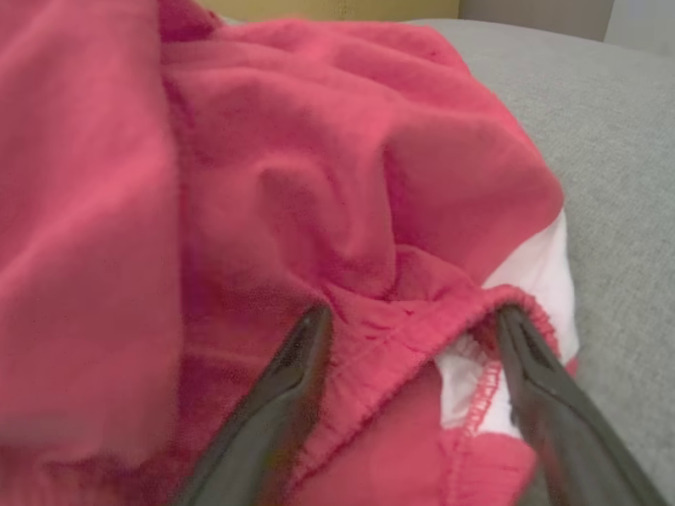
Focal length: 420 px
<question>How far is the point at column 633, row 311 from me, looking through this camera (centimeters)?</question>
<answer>12.2 centimeters</answer>
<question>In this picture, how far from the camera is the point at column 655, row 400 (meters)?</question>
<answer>0.099 meters</answer>
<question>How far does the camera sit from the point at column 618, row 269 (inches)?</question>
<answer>5.3 inches</answer>
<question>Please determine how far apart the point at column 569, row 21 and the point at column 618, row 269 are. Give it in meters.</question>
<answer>0.732 meters</answer>
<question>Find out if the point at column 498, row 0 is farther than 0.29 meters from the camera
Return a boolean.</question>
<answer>true</answer>
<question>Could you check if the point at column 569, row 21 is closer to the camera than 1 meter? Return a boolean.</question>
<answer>true</answer>
